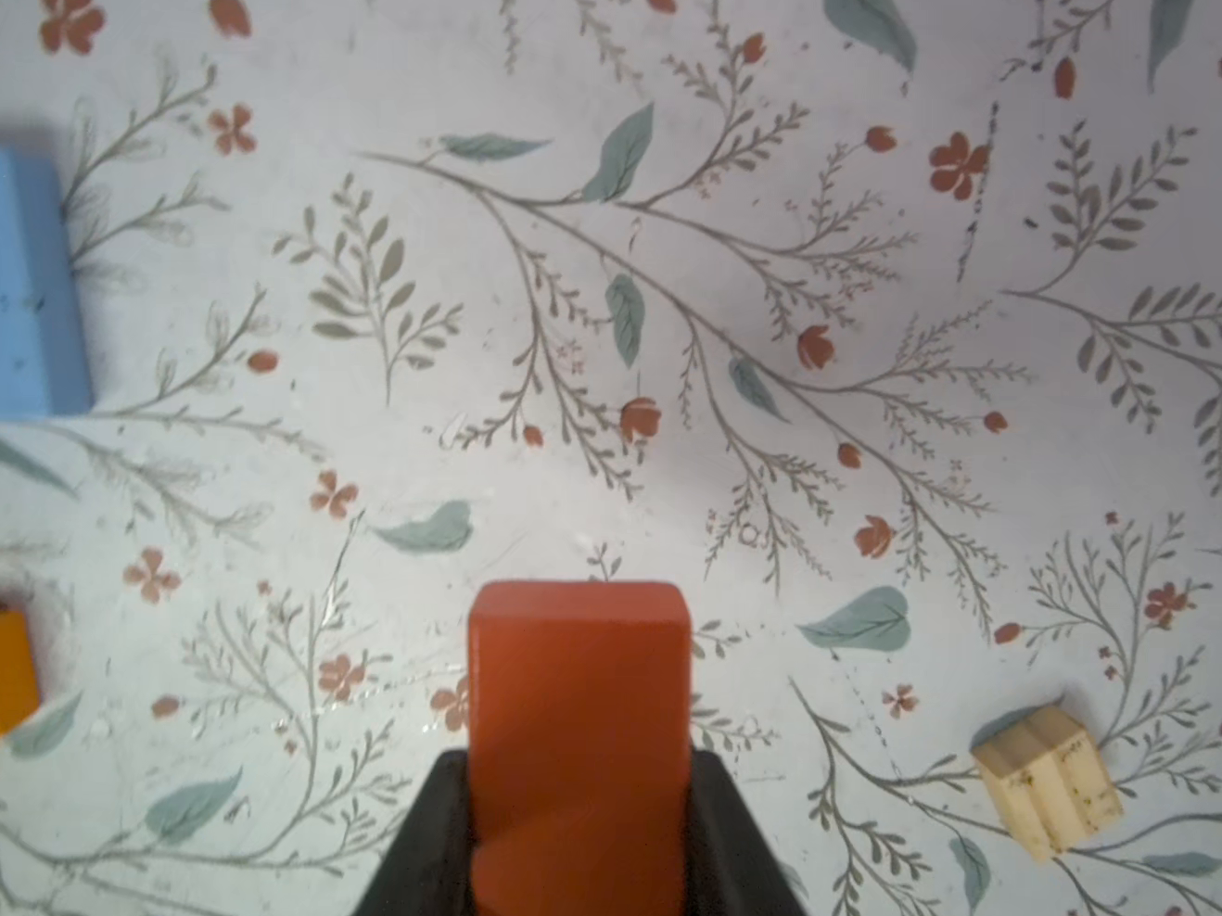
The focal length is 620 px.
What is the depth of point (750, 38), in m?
0.167
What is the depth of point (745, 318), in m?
0.175
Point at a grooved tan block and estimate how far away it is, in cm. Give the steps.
Position in the image: (1046, 782)
Endpoints: (997, 809), (1099, 754)
Apparent span = √((1099 - 997)² + (809 - 754)²) = 116 px
Actual span ≈ 3.3 cm
Depth = focal length · actual span / apparent span = 620 · 3.3 / 116 = 17.6 cm
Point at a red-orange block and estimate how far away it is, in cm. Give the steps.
Position in the image: (577, 650)
Endpoints: (471, 793), (686, 793)
Apparent span = 686 - 471 = 215 px
Actual span ≈ 2.8 cm
Depth = focal length · actual span / apparent span = 620 · 2.8 / 215 = 8.1 cm
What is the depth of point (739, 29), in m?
0.166
